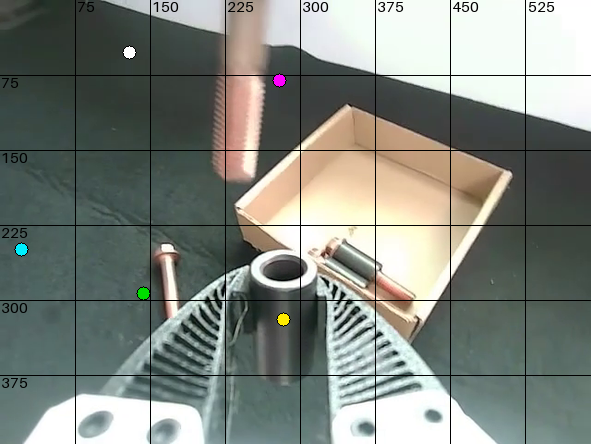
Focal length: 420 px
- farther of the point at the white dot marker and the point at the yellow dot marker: point at the white dot marker
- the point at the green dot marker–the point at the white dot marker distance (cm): 37
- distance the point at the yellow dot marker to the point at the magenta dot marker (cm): 42
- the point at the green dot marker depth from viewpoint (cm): 32
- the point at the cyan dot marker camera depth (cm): 35
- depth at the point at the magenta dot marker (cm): 49
